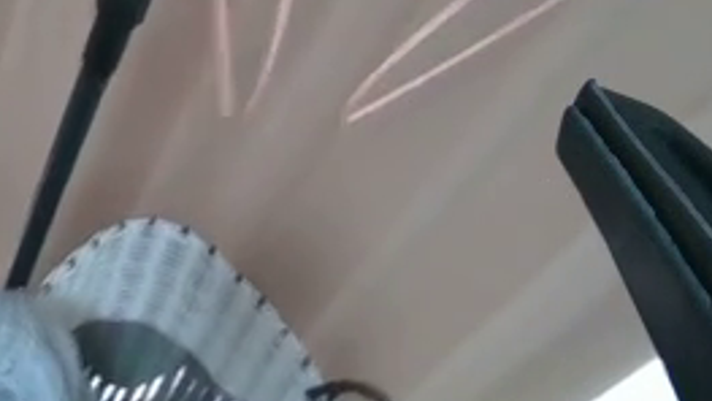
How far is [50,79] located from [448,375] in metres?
0.699

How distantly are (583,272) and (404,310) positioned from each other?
0.218 meters

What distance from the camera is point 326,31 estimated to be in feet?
2.690

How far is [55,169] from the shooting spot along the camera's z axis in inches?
25.58

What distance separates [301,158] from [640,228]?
2.594ft

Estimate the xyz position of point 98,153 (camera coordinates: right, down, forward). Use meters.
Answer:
(-0.281, -0.051, 0.946)

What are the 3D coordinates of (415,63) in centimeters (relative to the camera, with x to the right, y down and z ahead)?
(5.4, -12.9, 85.9)

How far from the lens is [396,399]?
133.5 centimetres

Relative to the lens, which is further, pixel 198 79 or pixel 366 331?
pixel 366 331

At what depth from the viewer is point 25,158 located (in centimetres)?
95.9

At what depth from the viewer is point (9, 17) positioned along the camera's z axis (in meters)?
0.816

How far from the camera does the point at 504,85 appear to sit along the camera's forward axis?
0.888 metres

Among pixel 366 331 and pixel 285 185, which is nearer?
pixel 285 185

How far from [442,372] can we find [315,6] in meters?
0.651

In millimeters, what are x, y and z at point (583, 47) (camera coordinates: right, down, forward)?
(202, -140, 855)

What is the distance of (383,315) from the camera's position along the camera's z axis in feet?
3.888

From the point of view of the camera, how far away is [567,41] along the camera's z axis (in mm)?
849

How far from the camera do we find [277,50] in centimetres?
83.8

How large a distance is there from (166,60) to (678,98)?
487mm

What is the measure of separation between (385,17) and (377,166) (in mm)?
201

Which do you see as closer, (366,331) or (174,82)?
(174,82)
